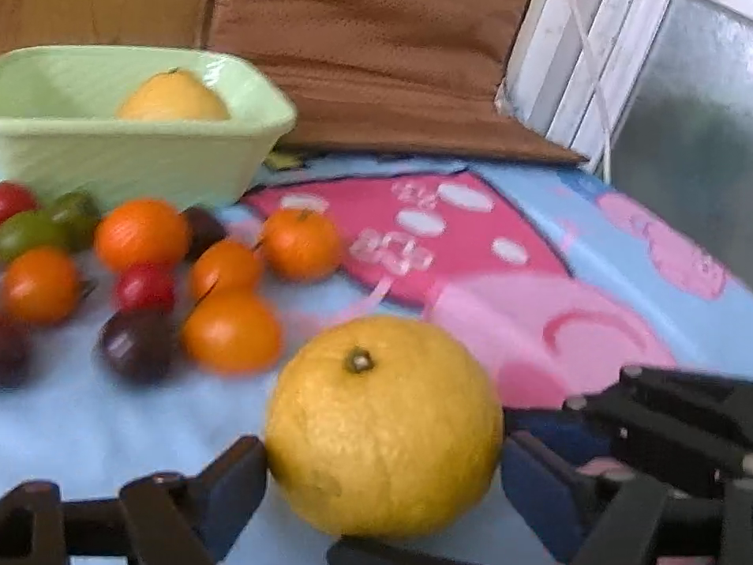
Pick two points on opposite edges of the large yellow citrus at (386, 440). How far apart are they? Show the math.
Physical size ≈ 6.0 cm
Edges: (363, 316), (405, 539)
Size in the image = √((405 − 363)² + (539 − 316)²) = 227 px
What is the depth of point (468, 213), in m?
0.383
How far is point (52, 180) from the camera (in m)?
0.242
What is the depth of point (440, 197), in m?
0.392
